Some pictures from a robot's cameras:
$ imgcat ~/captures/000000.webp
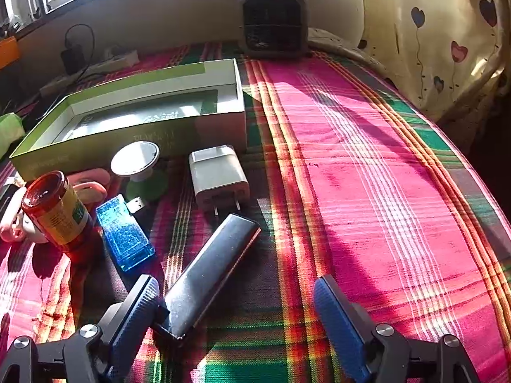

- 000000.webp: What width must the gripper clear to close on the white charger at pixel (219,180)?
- 0.032 meters.
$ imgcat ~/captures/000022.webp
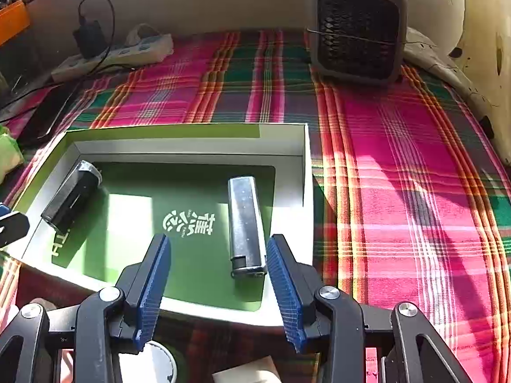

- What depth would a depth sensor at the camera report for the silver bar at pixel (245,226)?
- 0.179 meters.
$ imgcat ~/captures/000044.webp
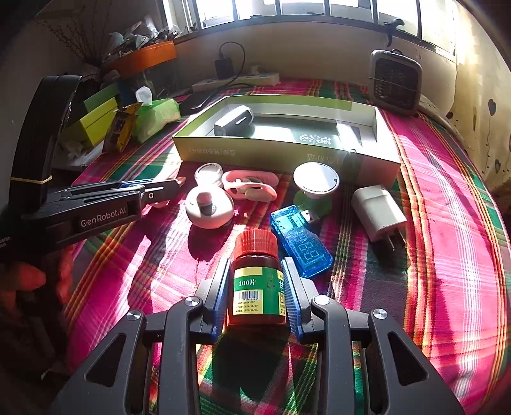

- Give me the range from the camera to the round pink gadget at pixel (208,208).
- 0.148 meters.
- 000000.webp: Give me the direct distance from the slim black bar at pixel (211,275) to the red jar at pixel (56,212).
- 0.086 meters.
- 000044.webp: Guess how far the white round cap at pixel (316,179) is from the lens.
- 0.135 meters.
